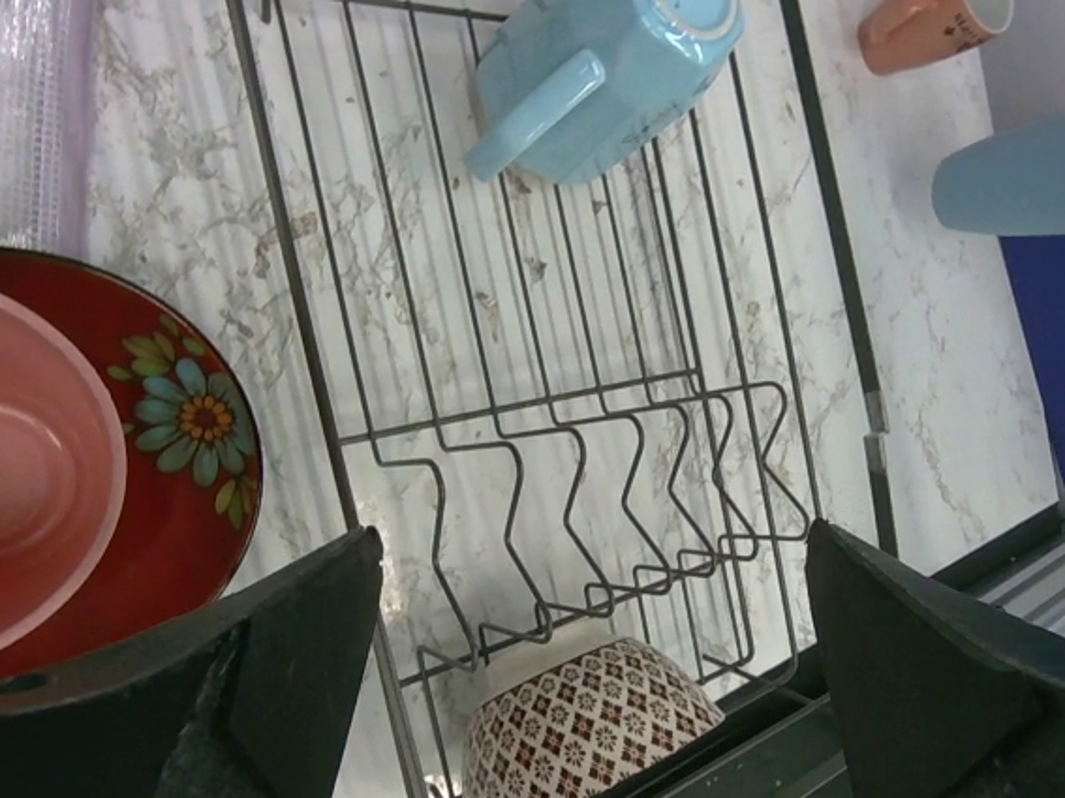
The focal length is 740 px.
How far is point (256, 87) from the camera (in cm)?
31.4
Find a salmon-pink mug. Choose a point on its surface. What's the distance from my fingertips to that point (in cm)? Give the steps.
Where the fingertips would meet: pixel (592, 545), depth ≈ 14.9 cm
Salmon-pink mug: pixel (904, 32), depth ≈ 51.8 cm
Ahead = object depth - fingertip depth = 51.8 - 14.9 = 36.9 cm
Right of the fingertips ≈ 21.8 cm
Down from the fingertips ≈ -31.8 cm
Total distance = sqrt(ahead^2 + right^2 + down^2) = sqrt(36.9^2 + 21.8^2 + (-31.8)^2) = 53.4 cm
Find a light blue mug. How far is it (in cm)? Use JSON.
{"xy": [583, 79], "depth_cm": 28.9}
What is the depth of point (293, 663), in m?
0.107
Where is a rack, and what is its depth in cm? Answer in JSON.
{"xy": [558, 385], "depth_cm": 39.4}
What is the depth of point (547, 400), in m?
0.381
